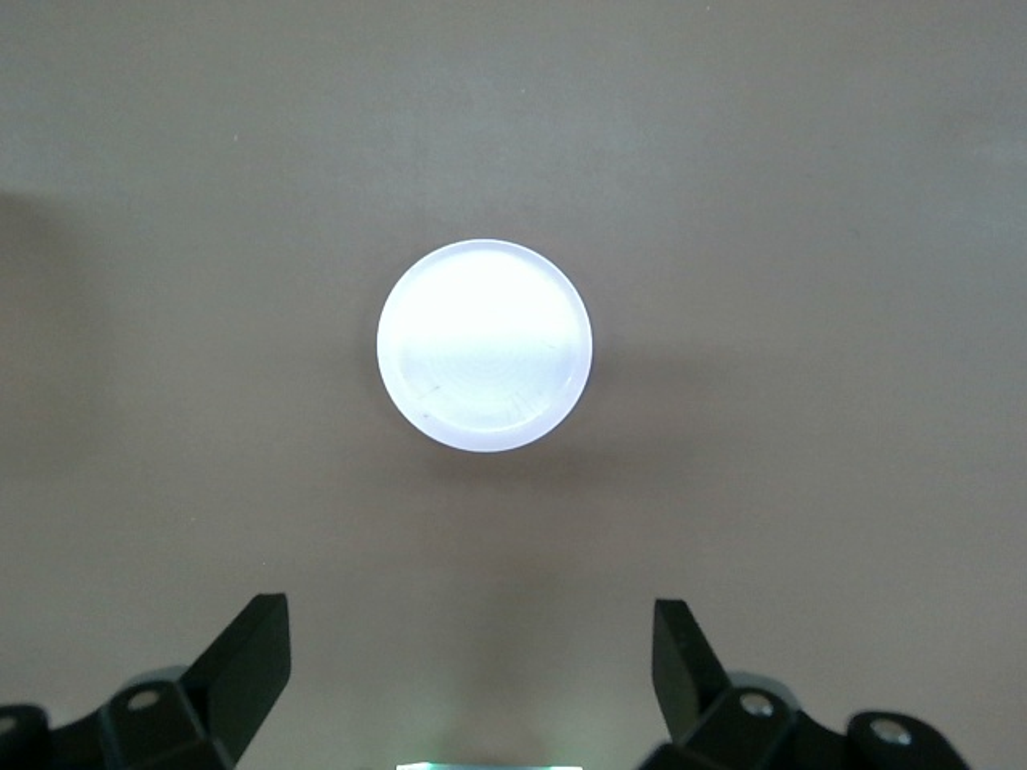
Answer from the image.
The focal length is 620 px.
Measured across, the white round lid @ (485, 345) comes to 184 mm.
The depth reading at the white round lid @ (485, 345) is 547 mm.
